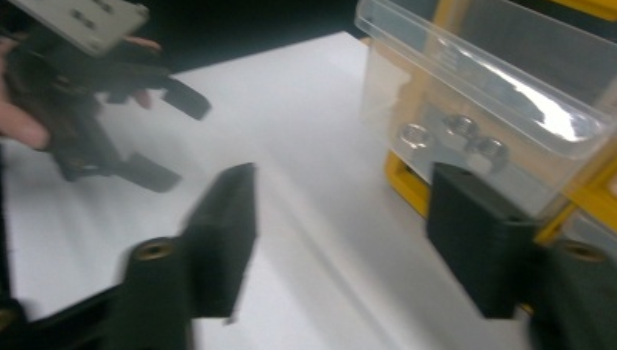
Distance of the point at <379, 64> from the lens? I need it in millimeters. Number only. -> 183
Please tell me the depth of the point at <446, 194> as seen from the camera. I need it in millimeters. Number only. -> 89
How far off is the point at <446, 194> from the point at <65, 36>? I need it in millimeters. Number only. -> 214
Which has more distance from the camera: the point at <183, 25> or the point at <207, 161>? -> point at <183, 25>
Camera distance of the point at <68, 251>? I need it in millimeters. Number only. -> 276
